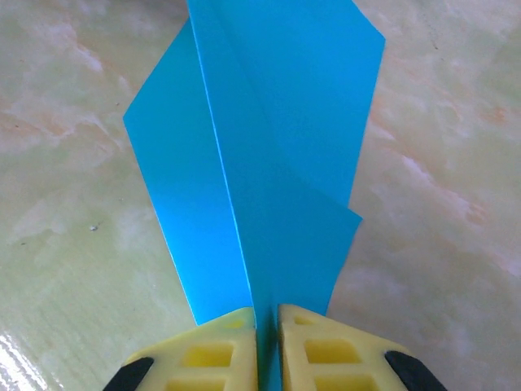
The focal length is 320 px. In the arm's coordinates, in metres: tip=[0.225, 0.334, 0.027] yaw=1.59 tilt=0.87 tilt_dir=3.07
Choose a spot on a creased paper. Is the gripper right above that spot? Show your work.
Creased paper: pixel (277, 147)
Where the gripper would land: (268, 320)
Error right in the picture ≈ 0.005 m
Error up in the picture ≈ 0.067 m
Picture right, in the arm's axes = (cos(yaw), sin(yaw)) = (cos(1.59), sin(1.59)) = (-0.019, 1.000)
Picture up, in the arm's axes = (-sin(yaw), cos(yaw)) = (-1.000, -0.019)
Move = error right × picture right + error up × picture up = 0.005 × (-0.019, 1.000) + 0.067 × (-1.000, -0.019) = (-0.067, 0.004) m
New position = tip + move = (0.225, 0.334) + (-0.067, 0.004) = (0.158, 0.338) m
Length of the move = √((-0.067)² + 0.004²) = 0.067 m
Lined up (within 0.02 m)? 0.067 ≥ 0.02, so no
